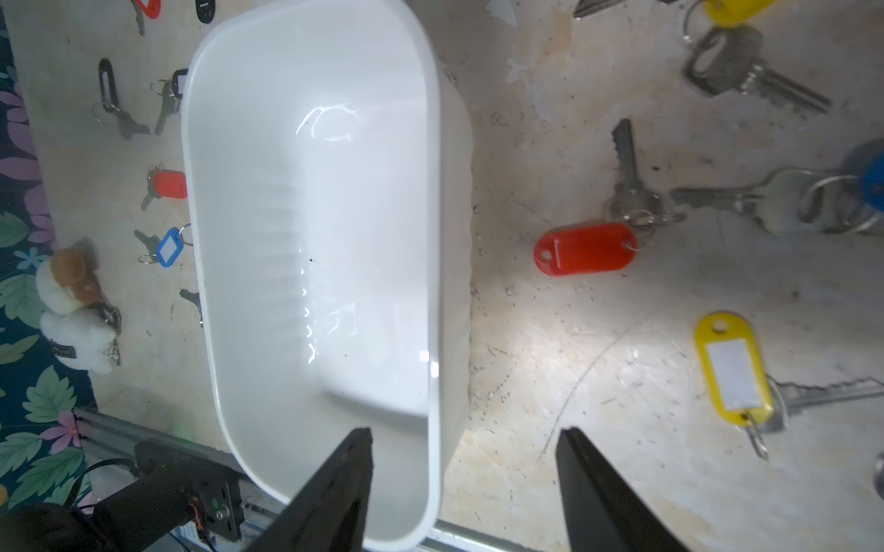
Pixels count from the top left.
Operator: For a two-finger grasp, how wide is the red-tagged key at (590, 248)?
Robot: I'd put it at 2.2 cm.
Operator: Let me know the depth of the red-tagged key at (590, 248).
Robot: It's roughly 15.2 cm from the lens.
